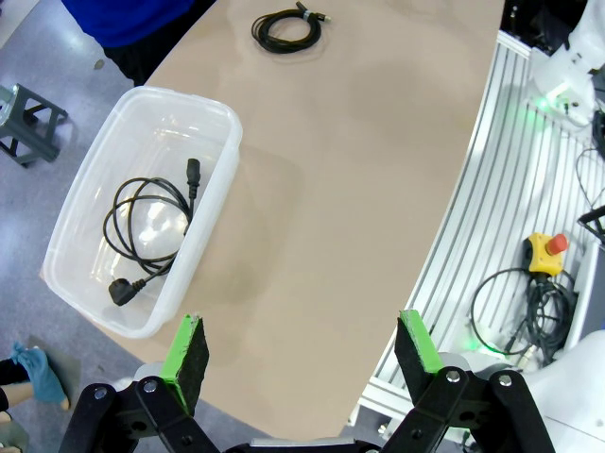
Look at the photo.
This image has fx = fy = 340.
The difference in camera distance, the spot at pixel (484, 84) minus the spot at pixel (317, 414), is 11 centimeters.
In this image, the depth of the spot at pixel (517, 142) is roughly 70 centimeters.
The spot at pixel (141, 258) lies at a distance from the spot at pixel (285, 41) of about 46 centimeters.
The distance between the camera and the spot at pixel (354, 276) comes out to 50 centimeters.
